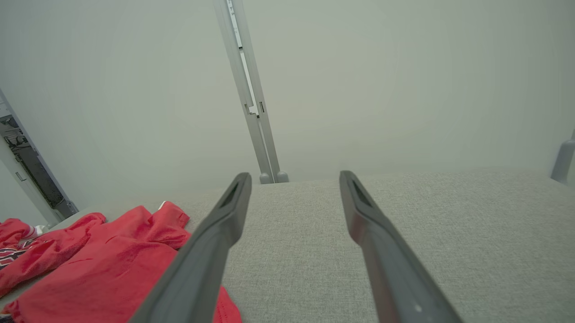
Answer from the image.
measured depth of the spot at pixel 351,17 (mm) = 603
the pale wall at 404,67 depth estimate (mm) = 635
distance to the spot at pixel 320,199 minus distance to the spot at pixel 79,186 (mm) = -616
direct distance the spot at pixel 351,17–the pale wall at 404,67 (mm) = 205
